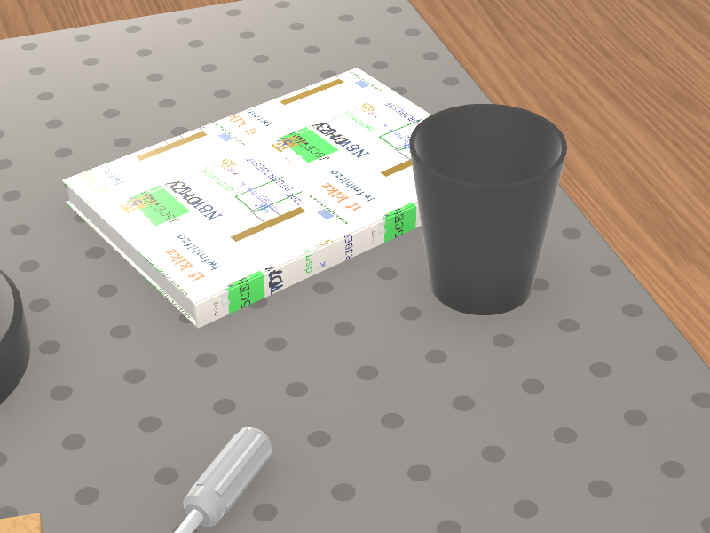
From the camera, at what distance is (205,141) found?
3.069 ft

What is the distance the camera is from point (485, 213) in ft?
2.484

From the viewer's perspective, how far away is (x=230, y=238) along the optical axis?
0.847 m

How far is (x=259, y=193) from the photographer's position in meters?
0.886

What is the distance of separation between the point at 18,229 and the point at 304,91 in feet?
0.737

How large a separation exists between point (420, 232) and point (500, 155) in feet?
0.275

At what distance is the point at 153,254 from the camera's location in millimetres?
836

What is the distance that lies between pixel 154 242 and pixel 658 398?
0.308m

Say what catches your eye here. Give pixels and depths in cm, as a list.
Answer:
- book [260,194]: 88.4 cm
- cup [482,219]: 76.1 cm

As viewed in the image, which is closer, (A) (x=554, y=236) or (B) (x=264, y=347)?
(B) (x=264, y=347)

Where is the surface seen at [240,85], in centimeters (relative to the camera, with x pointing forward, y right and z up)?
(103.0, -8.4, 13.2)

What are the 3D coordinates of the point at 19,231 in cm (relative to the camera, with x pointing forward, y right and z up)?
(88.8, -21.1, 2.2)

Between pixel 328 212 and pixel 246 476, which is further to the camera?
pixel 328 212

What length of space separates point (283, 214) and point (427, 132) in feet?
0.381

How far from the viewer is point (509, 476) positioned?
2.329 feet

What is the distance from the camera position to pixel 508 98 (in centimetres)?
269.9

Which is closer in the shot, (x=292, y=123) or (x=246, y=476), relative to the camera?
(x=246, y=476)

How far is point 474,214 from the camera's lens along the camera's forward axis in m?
0.759
